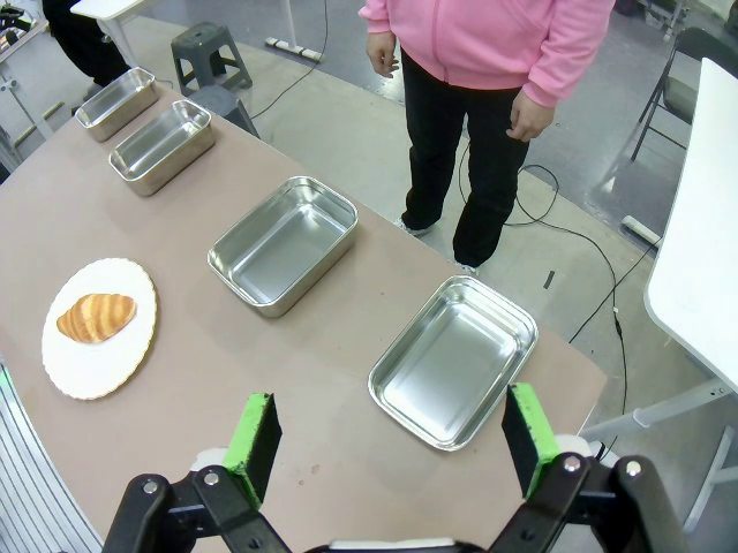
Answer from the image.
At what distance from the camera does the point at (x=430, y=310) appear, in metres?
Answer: approximately 0.478 m
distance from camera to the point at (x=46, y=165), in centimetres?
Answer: approximately 70.6 cm
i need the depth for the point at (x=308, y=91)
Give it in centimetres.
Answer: approximately 214.0 cm
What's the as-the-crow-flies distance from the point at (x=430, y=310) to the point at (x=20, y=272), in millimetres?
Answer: approximately 730 mm
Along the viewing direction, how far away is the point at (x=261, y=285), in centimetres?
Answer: approximately 54.6 cm
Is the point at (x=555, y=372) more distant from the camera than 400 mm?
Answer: yep
